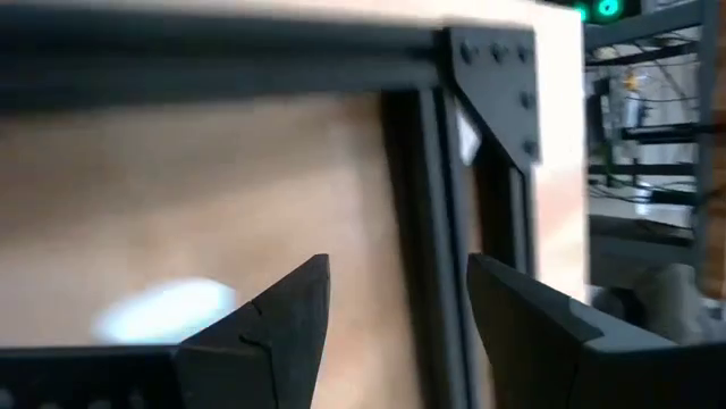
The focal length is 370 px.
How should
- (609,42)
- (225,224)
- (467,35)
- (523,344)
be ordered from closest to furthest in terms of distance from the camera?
(523,344)
(225,224)
(467,35)
(609,42)

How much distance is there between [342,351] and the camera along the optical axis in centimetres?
13.4

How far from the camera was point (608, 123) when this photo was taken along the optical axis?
1875 mm

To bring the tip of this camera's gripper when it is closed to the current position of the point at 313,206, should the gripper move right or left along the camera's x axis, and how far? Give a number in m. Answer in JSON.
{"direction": "left", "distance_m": 0.029}

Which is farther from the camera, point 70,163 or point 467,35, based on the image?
point 467,35

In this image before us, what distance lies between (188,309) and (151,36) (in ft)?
0.221

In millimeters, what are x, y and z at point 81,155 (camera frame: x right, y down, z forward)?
(-65, -11, 82)

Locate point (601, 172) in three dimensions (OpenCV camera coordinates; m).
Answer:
(1.305, -0.180, 2.059)

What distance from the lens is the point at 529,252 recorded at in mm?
179

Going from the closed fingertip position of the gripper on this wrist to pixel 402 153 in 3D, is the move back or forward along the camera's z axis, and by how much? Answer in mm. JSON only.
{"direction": "forward", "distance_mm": 24}

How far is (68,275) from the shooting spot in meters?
0.082

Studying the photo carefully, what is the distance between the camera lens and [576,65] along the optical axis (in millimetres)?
242

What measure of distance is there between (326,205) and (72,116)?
0.071 meters

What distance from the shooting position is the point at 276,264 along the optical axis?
115 mm

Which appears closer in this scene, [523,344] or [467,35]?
[523,344]

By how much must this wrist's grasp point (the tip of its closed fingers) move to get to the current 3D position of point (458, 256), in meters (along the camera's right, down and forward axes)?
(0.023, 0.001, 0.032)

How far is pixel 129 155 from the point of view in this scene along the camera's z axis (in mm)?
88

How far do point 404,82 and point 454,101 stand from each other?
0.026 m

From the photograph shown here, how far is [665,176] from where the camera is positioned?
6.056 feet

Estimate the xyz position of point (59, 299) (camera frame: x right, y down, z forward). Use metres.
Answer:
(-0.070, 0.021, 0.081)

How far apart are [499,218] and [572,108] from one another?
12.2 cm

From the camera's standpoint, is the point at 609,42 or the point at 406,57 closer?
the point at 406,57

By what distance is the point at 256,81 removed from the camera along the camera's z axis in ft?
0.286

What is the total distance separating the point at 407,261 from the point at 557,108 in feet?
0.504

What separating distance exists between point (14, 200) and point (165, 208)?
28 millimetres

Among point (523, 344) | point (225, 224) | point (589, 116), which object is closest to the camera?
point (523, 344)

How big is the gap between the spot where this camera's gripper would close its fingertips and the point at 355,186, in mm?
37
